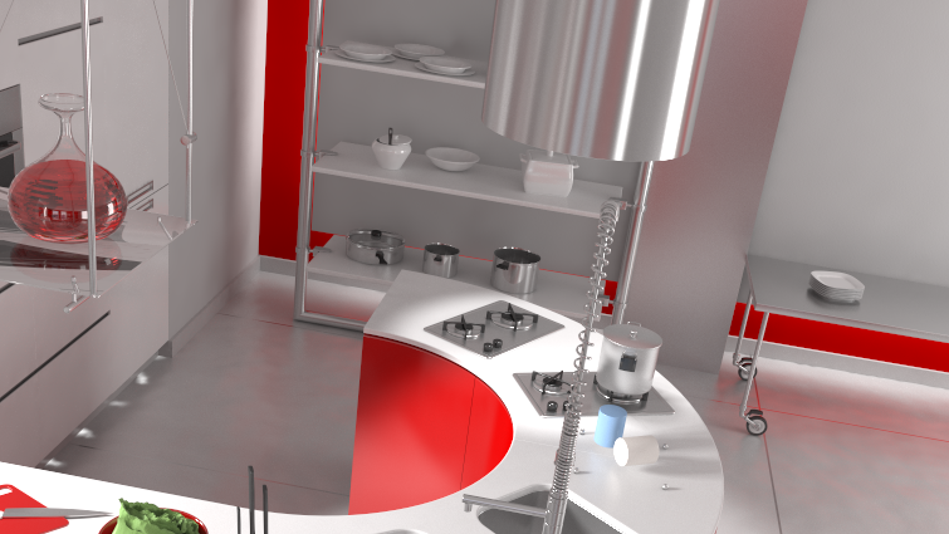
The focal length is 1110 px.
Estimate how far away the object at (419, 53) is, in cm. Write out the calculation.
Endpoints: (393, 49), (444, 54)
True size ≈ 24.9 cm
Size in pixels = √((444 − 393)² + (54 − 49)²) = 51 px
Depth = focal length × true size / size in pixels = 1110 × 24.9 / 51 = 541.9 cm
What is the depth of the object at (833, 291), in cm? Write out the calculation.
Endpoints: (808, 289), (864, 289)
True size ≈ 26.5 cm
Size in pixels = 864 − 808 = 56 px
Depth = focal length × true size / size in pixels = 1110 × 26.5 / 56 = 525.3 cm
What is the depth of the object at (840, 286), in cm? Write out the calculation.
Endpoints: (809, 281), (864, 289)
True size ≈ 26.6 cm
Size in pixels = √((864 − 809)² + (289 − 281)²) = 56 px
Depth = focal length × true size / size in pixels = 1110 × 26.6 / 56 = 527.2 cm
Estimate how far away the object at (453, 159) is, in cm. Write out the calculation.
Endpoints: (426, 155), (478, 161)
True size ≈ 26.3 cm
Size in pixels = √((478 − 426)² + (161 − 155)²) = 52 px
Depth = focal length × true size / size in pixels = 1110 × 26.3 / 52 = 561.4 cm
